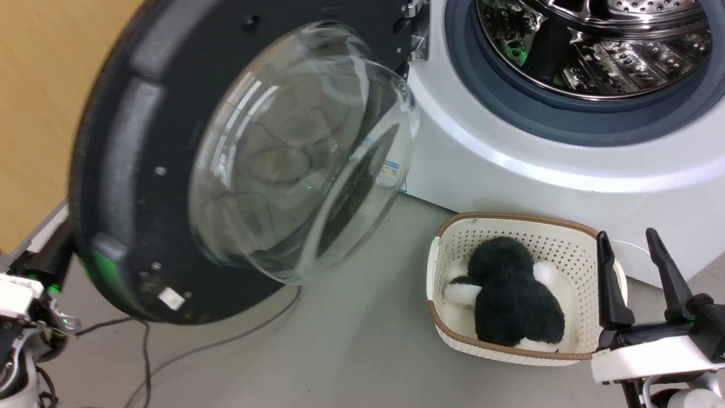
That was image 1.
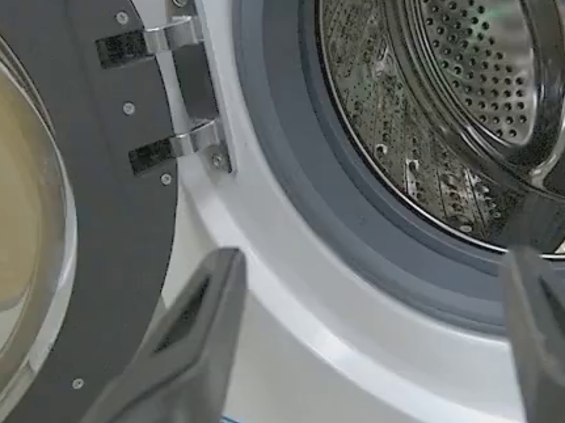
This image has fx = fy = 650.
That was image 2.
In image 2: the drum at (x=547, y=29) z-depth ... 66 cm
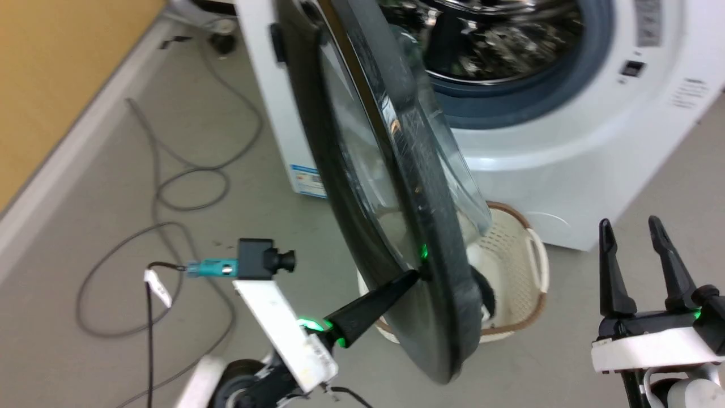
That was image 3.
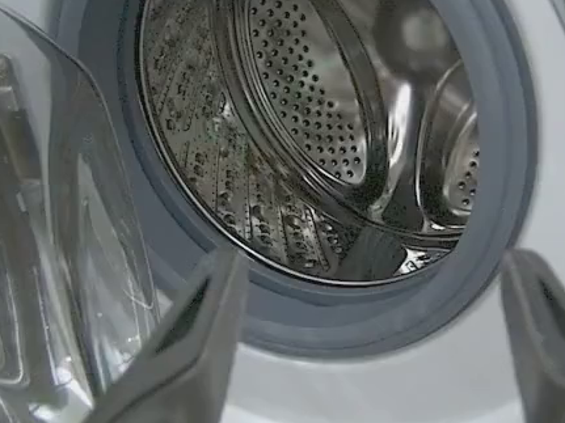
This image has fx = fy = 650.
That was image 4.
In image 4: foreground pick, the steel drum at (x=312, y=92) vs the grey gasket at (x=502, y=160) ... the grey gasket
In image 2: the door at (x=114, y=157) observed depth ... 44 cm
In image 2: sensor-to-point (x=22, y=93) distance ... 40 cm
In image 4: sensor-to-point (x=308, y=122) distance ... 83 cm
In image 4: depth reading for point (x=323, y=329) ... 46 cm
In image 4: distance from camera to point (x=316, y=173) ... 85 cm
